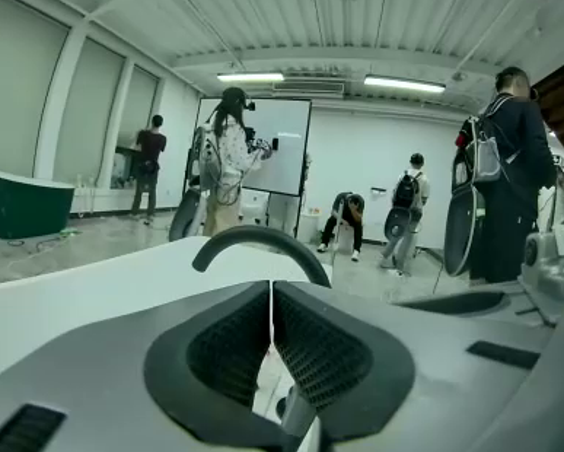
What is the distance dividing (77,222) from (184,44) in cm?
383.4

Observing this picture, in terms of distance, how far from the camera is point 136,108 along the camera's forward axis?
365.7cm

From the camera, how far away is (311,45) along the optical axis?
9.792 ft

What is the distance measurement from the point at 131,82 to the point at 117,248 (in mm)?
3412

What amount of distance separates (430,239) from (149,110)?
7.176m

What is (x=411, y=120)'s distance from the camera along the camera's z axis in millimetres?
4304

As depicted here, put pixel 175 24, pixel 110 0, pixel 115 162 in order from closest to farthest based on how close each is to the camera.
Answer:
pixel 110 0 < pixel 175 24 < pixel 115 162

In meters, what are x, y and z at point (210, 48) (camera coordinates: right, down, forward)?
(-1.385, -3.354, 3.223)

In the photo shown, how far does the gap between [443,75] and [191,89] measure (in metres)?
5.855

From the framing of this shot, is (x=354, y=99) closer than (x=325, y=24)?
No

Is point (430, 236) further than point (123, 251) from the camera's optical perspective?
Yes

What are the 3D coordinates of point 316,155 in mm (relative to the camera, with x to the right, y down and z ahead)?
(832, -1627, 4907)

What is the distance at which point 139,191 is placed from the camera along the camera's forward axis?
12.830 ft

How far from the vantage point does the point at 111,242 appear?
8.827 ft

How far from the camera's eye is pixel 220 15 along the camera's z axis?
2286mm

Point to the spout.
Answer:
(261, 235)

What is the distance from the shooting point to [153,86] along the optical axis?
151.29 inches

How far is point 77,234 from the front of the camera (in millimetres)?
2586
